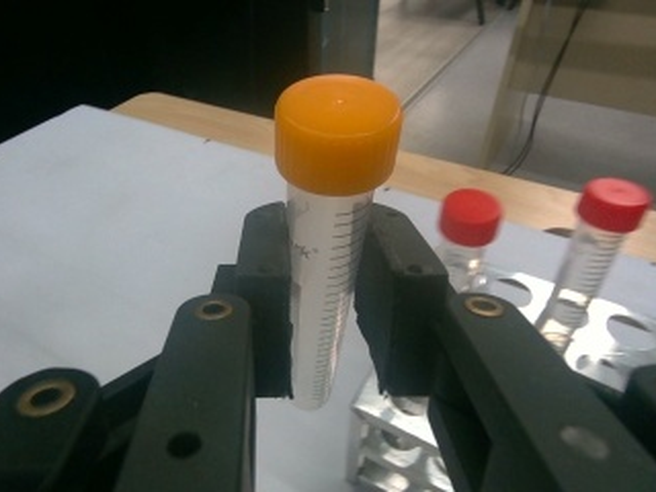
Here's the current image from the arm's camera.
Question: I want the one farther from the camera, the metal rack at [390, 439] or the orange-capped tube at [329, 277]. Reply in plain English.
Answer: Between the metal rack at [390, 439] and the orange-capped tube at [329, 277], the object deeper in the scene is the metal rack.

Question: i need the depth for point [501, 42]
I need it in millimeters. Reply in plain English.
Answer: Point [501, 42] sits 2806 mm from the camera.

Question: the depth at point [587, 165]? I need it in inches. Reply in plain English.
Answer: Along the camera's viewing axis, point [587, 165] is 68.5 in out.

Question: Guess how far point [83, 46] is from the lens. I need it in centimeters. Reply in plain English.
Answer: From where the picture was taken, point [83, 46] is about 104.8 cm away.

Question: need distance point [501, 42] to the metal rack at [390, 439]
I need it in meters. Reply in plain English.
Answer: The distance separating point [501, 42] and the metal rack at [390, 439] is roughly 3.117 m.

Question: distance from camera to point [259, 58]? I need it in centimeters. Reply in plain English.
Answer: Point [259, 58] sits 140.7 cm from the camera.

